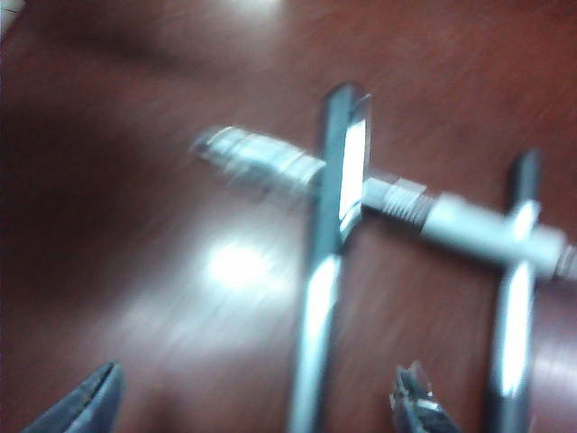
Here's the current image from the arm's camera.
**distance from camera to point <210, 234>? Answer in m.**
0.152 m.

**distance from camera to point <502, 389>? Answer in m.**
0.129 m.

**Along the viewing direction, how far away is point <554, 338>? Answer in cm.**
14.1 cm.

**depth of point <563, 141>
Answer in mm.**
170 mm.

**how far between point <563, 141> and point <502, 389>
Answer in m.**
0.105 m.

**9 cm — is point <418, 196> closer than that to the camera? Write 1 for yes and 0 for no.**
0

